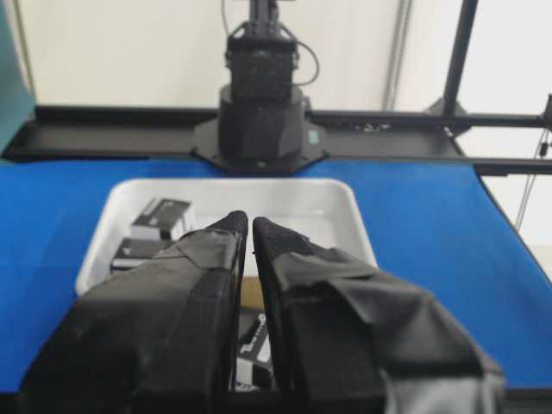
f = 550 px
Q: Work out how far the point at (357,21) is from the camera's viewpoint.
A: Approximately 1.45 m.
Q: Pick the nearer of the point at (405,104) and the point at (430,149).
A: The point at (430,149), I think.
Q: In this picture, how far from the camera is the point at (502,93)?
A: Estimated at 1.60 m.
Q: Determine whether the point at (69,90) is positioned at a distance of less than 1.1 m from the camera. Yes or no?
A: no
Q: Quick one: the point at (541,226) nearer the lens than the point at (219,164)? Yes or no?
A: no
